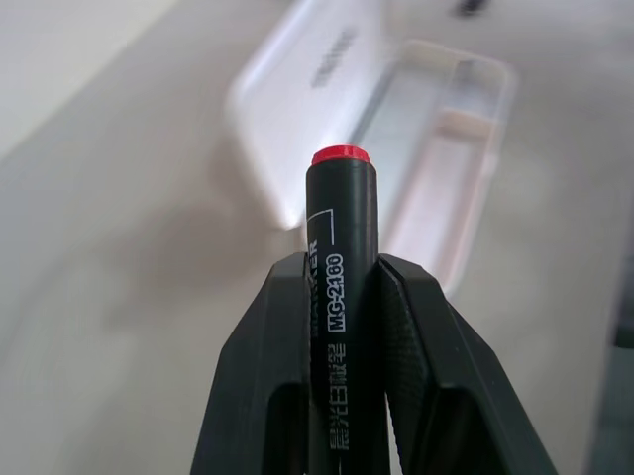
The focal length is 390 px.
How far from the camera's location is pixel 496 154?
0.819ft

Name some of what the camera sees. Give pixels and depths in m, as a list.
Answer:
- red marker (341, 297): 0.086 m

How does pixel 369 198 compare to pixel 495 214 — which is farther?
pixel 495 214

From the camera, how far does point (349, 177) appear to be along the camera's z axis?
0.319 feet

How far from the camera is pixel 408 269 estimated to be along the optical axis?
0.086 meters

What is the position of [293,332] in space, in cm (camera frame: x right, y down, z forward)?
(-0.4, 1.5, 6.4)

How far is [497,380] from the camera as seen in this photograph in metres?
0.061

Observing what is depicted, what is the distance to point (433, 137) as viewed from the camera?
0.255 metres

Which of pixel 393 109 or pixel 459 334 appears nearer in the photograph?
pixel 459 334

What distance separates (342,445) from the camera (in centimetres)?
7.8

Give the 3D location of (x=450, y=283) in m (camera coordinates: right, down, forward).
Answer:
(0.071, 0.024, 0.207)

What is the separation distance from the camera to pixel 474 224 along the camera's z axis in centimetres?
22.5

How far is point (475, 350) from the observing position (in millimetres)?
64

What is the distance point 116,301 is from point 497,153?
0.245 metres

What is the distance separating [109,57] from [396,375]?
35.0 centimetres

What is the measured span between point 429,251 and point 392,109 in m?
0.110

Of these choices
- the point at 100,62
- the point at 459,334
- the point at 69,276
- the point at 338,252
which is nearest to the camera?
the point at 459,334

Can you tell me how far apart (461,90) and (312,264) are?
237mm
